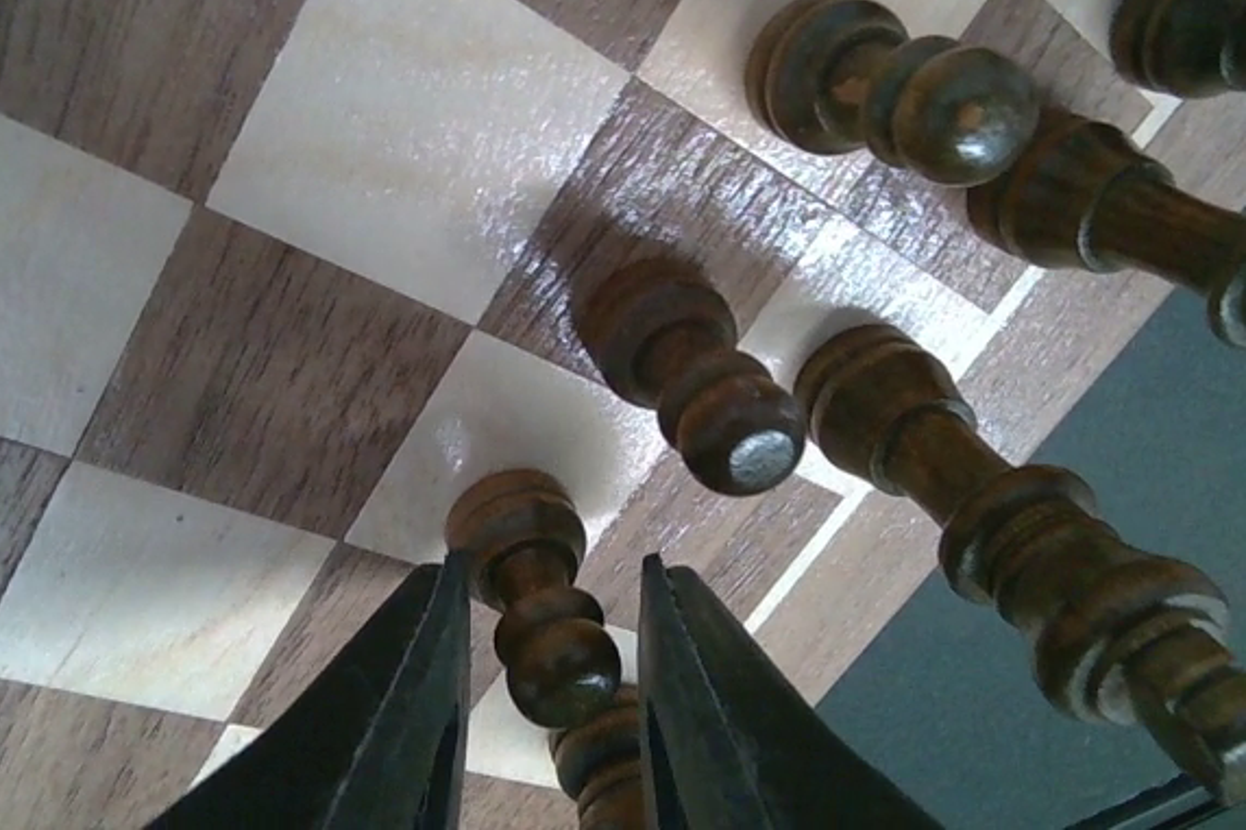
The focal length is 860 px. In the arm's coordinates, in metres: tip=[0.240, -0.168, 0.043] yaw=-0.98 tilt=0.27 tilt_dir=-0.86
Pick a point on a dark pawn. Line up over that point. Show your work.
Dark pawn: at (519, 521)
Where the gripper would land: (556, 607)
Error right in the image ≈ -0.004 m
Error up in the image ≈ 0.009 m
Image right, in the arm's axes = (cos(yaw), sin(yaw)) = (cos(-0.98), sin(-0.98)) = (0.557, -0.830)
Image up, in the arm's axes = (-sin(yaw), cos(yaw)) = (0.830, 0.557)
Move = error right * image right + error up * image up = -0.004 * (0.557, -0.830) + 0.009 * (0.830, 0.557) = (0.005, 0.008) m
New position = tip + move = (0.240, -0.168) + (0.005, 0.008) = (0.245, -0.160) m
Length of the move = sqrt(0.005^2 + 0.008^2) = 0.009 m
Lined up already (within 0.02 m)? 0.009 < 0.02, so yes
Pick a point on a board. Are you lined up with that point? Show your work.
Board: at (397, 112)
Where the gripper would land: (556, 607)
Error right in the image ≈ -0.013 m
Error up in the image ≈ 0.054 m
Image right, in the arm's axes = (cos(yaw), sin(yaw)) = (cos(-0.98), sin(-0.98)) = (0.557, -0.830)
Image up, in the arm's axes = (-sin(yaw), cos(yaw)) = (0.830, 0.557)
Move = error right * image right + error up * image up = -0.013 * (0.557, -0.830) + 0.054 * (0.830, 0.557) = (0.038, 0.041) m
New position = tip + move = (0.240, -0.168) + (0.038, 0.041) = (0.278, -0.127) m
Length of the move = sqrt(0.038^2 + 0.041^2) = 0.056 m
Lined up (within 0.02 m)? 0.056 >= 0.02, so no
